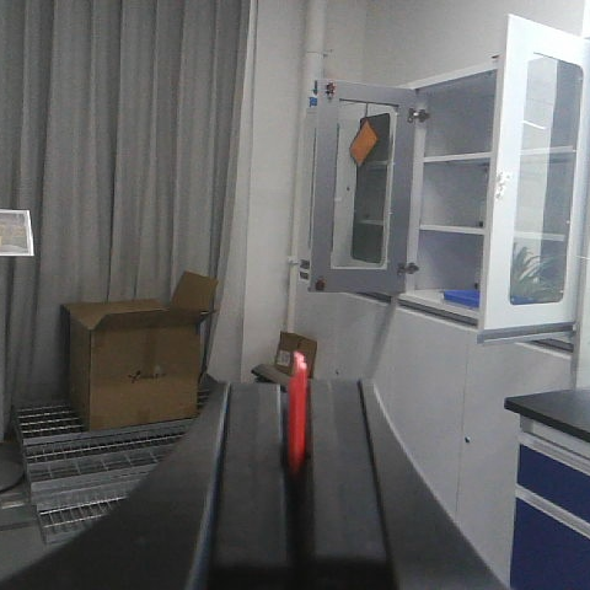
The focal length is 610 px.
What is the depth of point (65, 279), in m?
2.982
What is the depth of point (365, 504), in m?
0.079
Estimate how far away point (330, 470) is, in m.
0.086
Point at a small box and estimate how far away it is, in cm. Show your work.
Location: (133, 349)
Endpoints: (70, 357), (201, 345)
Size in the image = √((201 - 70)² + (357 - 345)²) = 132 px
True size ≈ 59.5 cm
Distance = focal length · true size / size in the image = 610 · 59.5 / 132 = 275.0 cm
